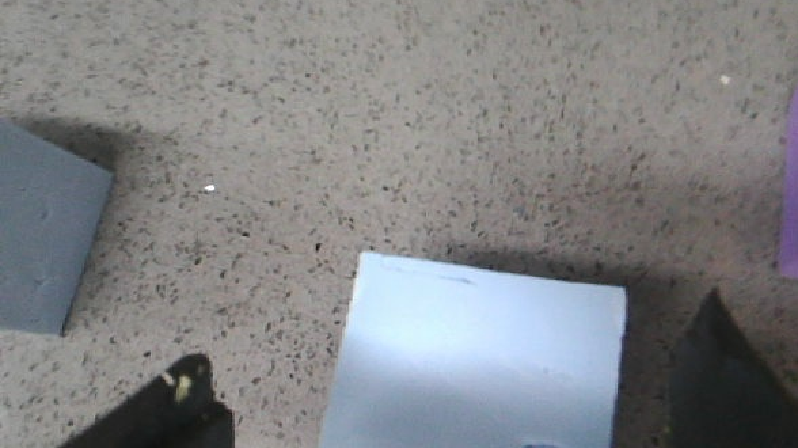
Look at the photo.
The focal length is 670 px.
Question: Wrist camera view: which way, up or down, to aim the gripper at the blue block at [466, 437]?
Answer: down

